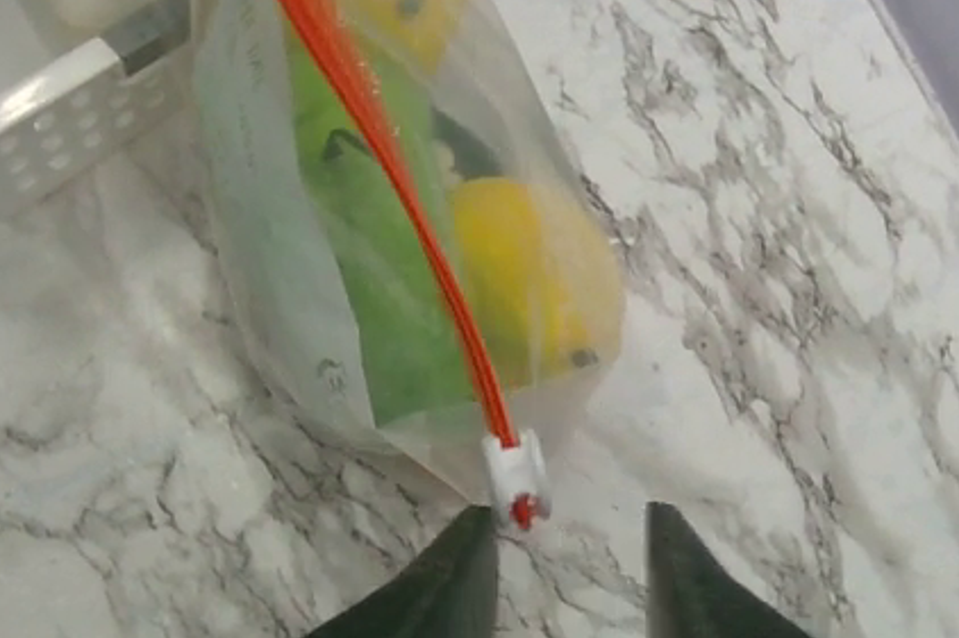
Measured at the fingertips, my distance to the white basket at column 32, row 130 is 25.9 cm.
